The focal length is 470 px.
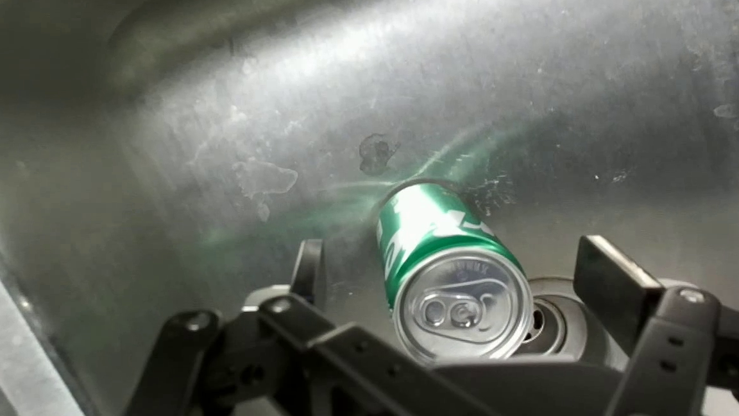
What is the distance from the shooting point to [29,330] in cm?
15.6

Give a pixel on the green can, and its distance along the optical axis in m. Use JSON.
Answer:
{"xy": [451, 266], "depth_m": 0.177}

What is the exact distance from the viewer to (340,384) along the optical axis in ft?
0.289

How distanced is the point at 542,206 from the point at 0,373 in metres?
0.265

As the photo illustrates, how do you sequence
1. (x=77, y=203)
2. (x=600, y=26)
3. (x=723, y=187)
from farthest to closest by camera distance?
1. (x=723, y=187)
2. (x=600, y=26)
3. (x=77, y=203)

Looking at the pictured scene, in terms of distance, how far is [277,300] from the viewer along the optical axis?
114mm

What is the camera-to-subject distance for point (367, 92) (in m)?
0.258

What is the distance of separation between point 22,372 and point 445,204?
0.179m

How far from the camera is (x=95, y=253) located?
0.193 meters

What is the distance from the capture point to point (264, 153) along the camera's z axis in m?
0.265

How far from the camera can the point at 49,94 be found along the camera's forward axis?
18.4 cm

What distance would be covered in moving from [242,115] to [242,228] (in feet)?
0.218

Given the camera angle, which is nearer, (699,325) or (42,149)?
(699,325)

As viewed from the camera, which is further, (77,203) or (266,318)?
(77,203)

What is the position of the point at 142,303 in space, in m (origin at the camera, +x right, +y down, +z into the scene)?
(-0.102, 0.043, 0.210)

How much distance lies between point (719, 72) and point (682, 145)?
4.2 centimetres

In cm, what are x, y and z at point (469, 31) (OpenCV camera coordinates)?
(5.3, -9.4, 25.1)

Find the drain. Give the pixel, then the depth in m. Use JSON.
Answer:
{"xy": [550, 327], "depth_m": 0.343}

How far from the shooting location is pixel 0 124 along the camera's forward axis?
0.528 feet
